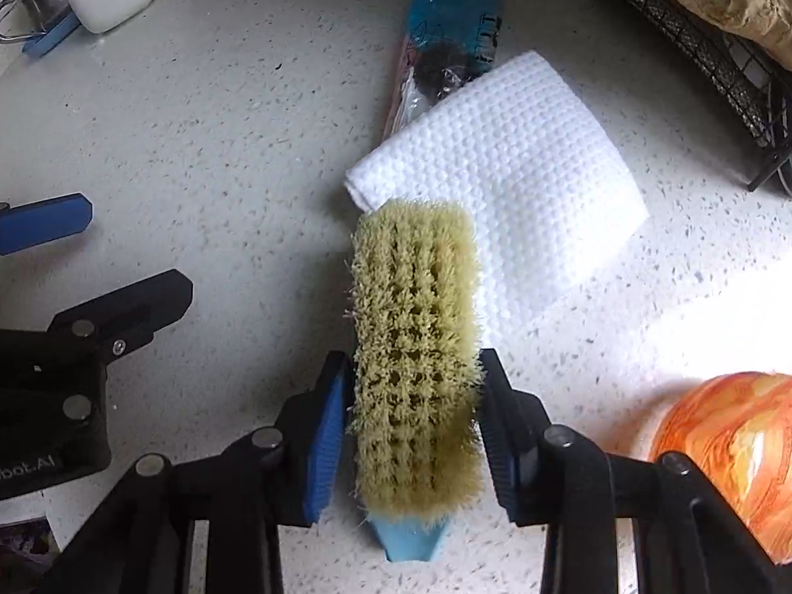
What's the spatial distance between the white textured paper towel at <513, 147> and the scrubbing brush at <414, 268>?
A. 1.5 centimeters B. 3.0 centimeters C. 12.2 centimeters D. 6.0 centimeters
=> D
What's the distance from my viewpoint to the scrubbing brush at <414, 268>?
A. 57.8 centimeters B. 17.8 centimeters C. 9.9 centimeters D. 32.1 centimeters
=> C
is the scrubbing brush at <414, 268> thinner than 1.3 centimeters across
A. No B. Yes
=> A
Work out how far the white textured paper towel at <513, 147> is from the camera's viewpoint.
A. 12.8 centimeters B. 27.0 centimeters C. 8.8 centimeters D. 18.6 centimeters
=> A
